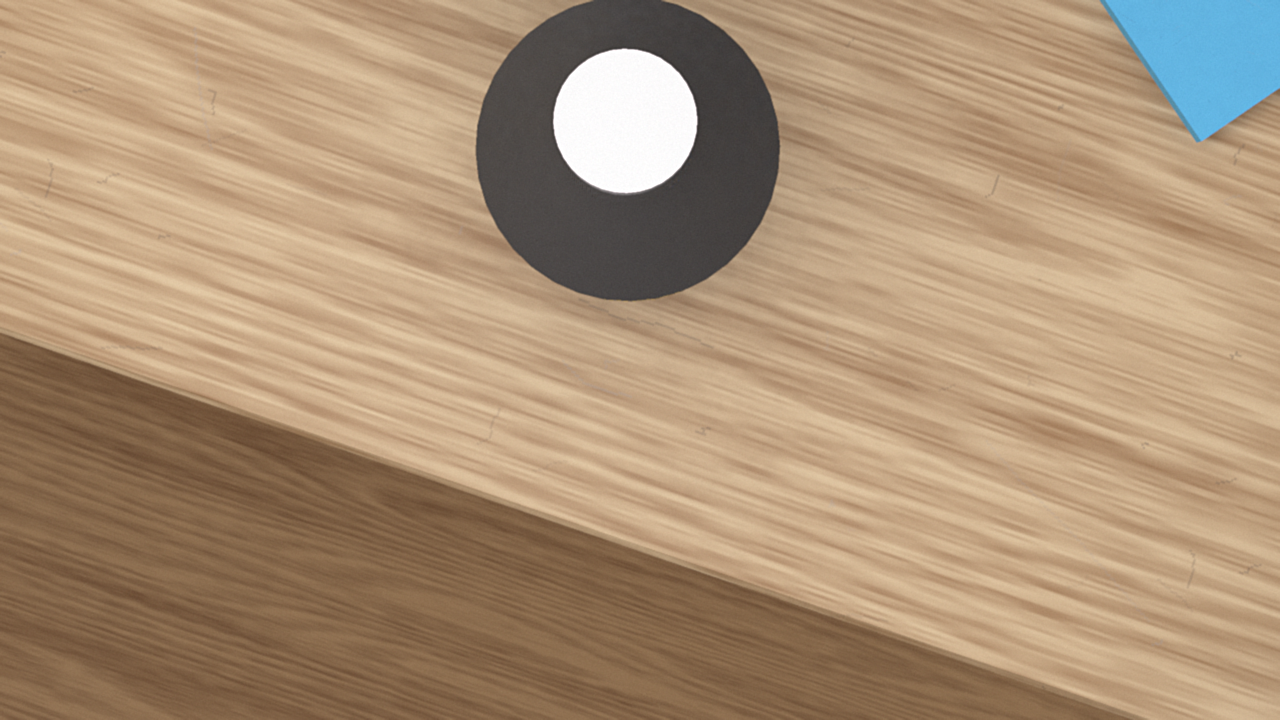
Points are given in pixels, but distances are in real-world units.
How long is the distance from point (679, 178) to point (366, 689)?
120.7 cm

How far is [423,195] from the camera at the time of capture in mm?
926

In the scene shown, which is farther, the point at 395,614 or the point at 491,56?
the point at 395,614

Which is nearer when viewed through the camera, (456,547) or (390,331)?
(390,331)

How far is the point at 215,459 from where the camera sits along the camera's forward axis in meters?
1.844

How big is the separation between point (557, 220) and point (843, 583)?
0.255 m

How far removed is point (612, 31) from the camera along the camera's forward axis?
71.4cm

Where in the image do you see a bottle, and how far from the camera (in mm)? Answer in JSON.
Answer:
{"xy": [627, 149], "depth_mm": 625}

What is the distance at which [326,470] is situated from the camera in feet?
6.050

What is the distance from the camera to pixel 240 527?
1.845 metres

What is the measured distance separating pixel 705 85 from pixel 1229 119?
0.269 metres

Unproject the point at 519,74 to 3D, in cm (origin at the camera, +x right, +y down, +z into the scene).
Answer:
(-2.9, -7.0, 72.5)

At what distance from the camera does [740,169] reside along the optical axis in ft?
2.352

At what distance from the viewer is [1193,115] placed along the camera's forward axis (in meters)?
0.916

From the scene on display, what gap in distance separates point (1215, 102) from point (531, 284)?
21.9 centimetres

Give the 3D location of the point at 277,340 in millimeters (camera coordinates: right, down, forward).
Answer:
(-113, -6, 927)

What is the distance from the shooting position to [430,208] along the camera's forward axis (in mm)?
926
